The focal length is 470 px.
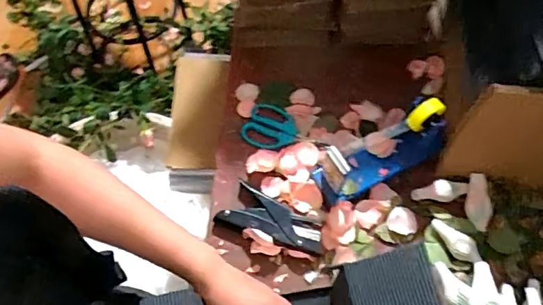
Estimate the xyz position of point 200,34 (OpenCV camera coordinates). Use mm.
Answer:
(-278, -460, 1823)

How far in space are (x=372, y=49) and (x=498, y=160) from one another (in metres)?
0.290

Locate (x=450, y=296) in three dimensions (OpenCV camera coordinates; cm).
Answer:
(21.6, 17.5, 56.6)

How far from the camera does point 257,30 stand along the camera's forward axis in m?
0.815

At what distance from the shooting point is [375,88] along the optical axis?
85.8 centimetres

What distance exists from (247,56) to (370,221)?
0.373 meters

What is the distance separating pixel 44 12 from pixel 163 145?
989mm

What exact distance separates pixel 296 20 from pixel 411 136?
28.1 centimetres

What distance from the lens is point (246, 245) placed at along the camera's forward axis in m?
0.673

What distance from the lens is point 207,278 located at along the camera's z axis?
20.43 inches

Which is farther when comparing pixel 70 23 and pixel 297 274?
pixel 70 23

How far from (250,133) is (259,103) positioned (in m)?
0.055

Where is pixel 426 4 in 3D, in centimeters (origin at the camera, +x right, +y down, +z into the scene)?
(24.7, -23.6, 74.6)

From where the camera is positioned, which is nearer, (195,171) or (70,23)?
(195,171)

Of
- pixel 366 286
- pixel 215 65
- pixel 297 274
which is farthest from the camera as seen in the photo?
pixel 215 65

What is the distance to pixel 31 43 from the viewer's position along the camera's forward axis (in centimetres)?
185.6

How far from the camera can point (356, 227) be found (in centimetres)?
68.5

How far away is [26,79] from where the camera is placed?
1.819m

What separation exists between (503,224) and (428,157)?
140mm

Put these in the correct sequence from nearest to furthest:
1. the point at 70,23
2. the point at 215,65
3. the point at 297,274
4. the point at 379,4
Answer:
the point at 297,274
the point at 379,4
the point at 215,65
the point at 70,23

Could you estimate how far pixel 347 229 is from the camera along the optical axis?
678mm

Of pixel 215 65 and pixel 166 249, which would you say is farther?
pixel 215 65

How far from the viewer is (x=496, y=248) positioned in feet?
2.227
